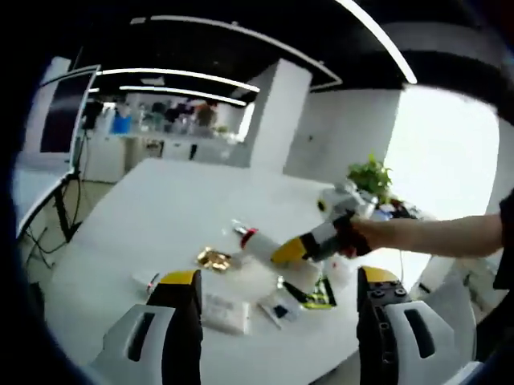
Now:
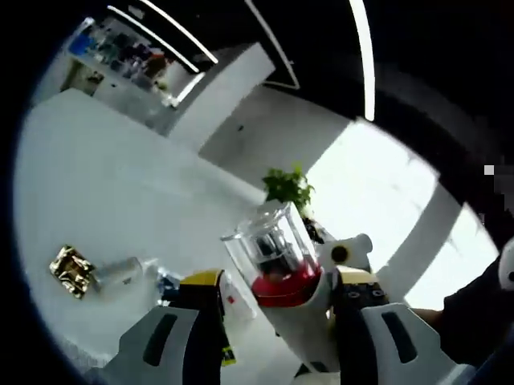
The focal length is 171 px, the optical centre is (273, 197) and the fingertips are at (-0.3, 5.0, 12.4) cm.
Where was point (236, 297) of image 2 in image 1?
[336, 262]
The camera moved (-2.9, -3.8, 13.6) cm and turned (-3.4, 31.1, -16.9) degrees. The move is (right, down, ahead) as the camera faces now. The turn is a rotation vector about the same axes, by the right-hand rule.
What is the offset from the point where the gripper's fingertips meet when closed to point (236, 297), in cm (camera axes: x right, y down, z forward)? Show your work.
Same point in image 1: (336, 262)
Lens distortion: too large to triangulate
Depth ≈ 26.6 cm
Right of the camera ≈ -6.6 cm
Down from the camera ≈ 18.0 cm
From the fingertips = (right, down, depth) − fingertips = (-6.6, 18.0, 26.6) − (-0.3, 5.0, 12.4) = (-6.3, 13.0, 14.2) cm
Would the fingertips close on that exact spot? no
